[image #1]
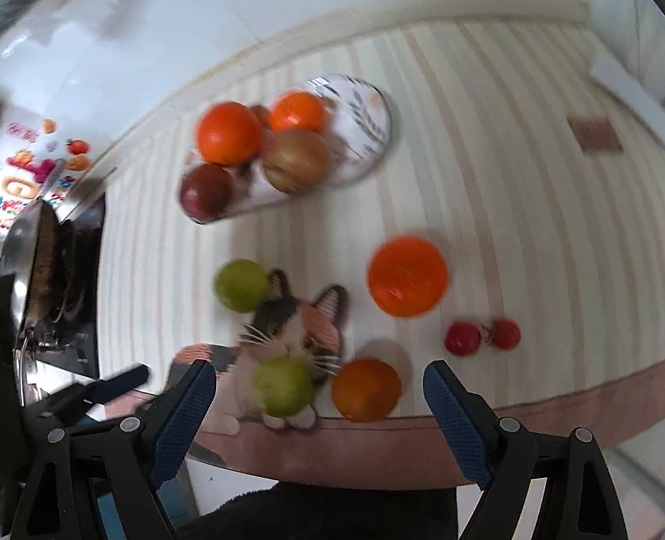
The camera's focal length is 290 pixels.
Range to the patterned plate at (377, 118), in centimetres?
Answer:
26.9 cm
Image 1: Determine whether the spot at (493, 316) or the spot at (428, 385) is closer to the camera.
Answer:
The spot at (428, 385)
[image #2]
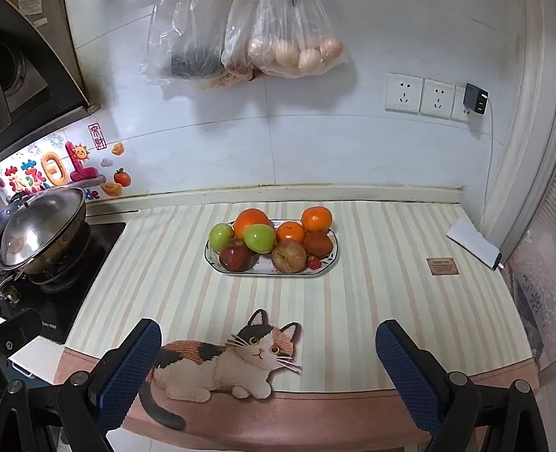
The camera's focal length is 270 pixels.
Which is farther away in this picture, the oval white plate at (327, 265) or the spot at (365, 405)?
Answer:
The oval white plate at (327, 265)
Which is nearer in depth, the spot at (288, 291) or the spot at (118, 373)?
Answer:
The spot at (118, 373)
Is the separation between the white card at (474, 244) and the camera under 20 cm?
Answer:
Nope
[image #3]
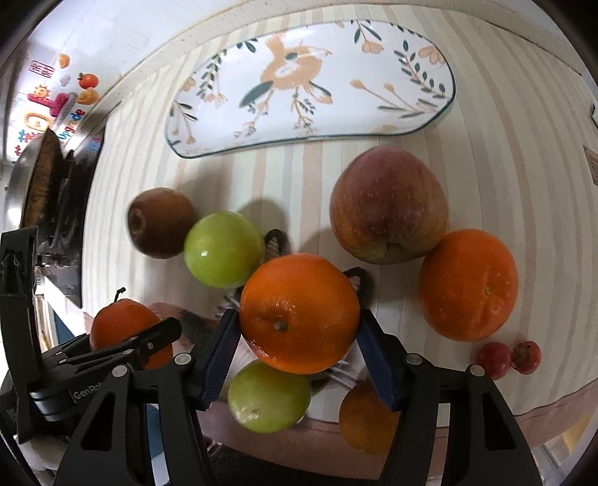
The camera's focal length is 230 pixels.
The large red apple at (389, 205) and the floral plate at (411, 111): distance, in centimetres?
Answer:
10.4 cm
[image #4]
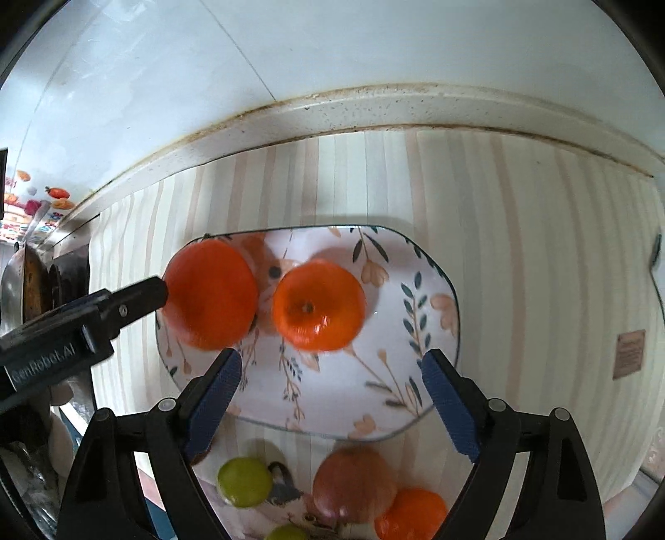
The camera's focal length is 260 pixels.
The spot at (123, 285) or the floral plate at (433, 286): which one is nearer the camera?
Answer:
The floral plate at (433, 286)
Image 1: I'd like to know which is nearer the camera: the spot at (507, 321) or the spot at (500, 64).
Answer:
The spot at (507, 321)
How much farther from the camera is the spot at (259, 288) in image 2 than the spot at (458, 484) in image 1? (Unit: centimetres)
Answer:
30.2 cm
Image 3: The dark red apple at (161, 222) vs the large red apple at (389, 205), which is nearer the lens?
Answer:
The large red apple
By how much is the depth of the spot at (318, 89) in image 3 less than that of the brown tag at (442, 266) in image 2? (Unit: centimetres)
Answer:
33.9 cm
